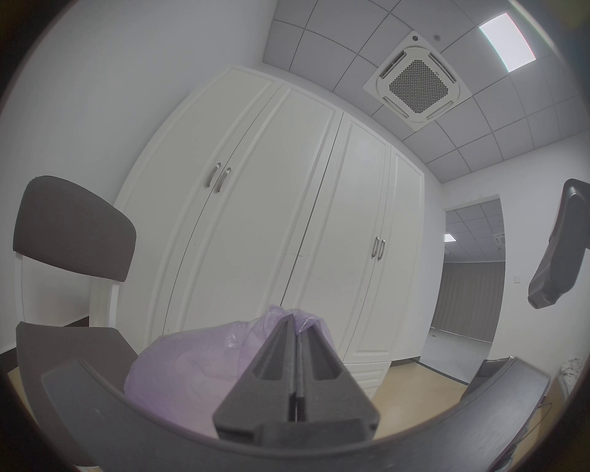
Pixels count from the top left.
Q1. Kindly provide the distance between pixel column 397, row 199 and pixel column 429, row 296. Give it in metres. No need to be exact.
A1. 1.76

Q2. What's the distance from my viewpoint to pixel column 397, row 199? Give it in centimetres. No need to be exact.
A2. 84

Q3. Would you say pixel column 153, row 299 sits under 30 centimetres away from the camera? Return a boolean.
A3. false

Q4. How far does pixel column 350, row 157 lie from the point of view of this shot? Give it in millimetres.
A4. 760

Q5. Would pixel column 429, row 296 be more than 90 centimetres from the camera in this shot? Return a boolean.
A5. true

